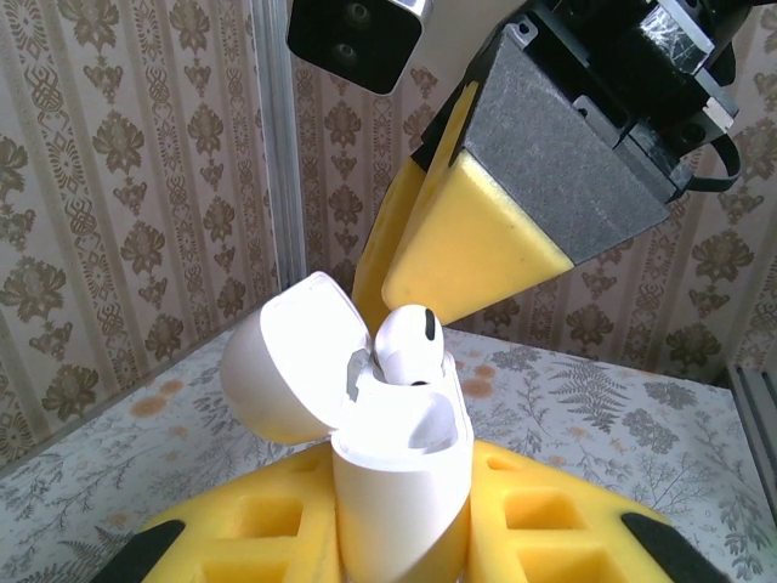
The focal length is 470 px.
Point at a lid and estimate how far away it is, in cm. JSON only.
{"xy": [287, 358], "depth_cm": 6.4}
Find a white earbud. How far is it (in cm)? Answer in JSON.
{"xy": [408, 339], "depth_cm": 9.2}
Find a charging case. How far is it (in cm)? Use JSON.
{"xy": [304, 381], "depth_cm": 6.4}
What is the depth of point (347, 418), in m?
0.07
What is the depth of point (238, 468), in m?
0.49
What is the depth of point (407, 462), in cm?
6.3
